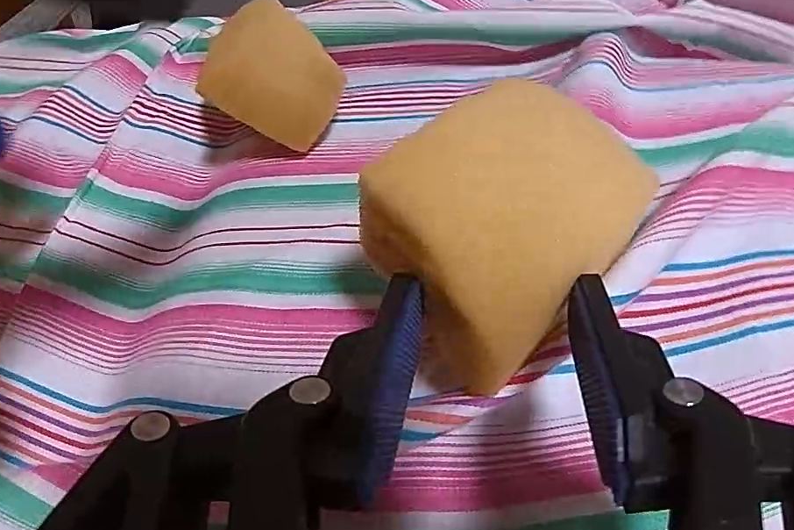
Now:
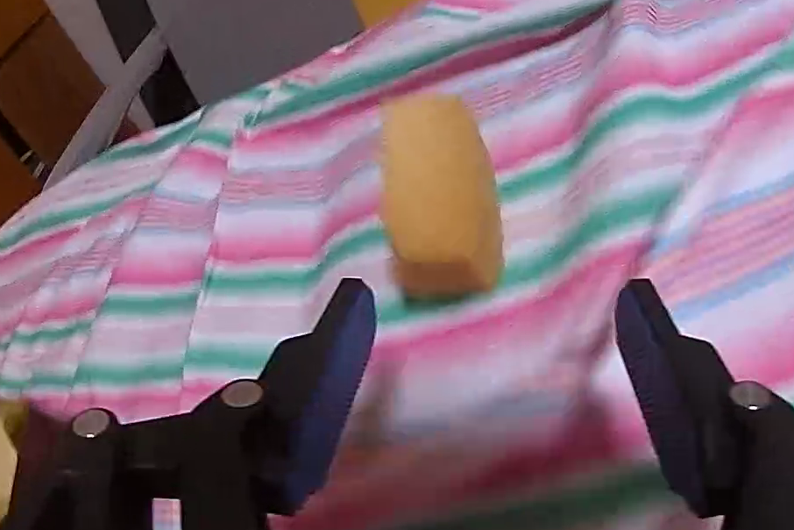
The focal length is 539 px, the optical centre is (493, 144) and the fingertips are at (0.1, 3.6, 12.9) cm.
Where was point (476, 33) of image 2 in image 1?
[437, 24]
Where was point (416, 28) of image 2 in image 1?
[378, 3]
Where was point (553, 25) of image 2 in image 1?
[517, 43]
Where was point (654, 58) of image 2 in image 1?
[615, 102]
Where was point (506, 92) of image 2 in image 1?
[453, 93]
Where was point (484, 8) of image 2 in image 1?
[452, 5]
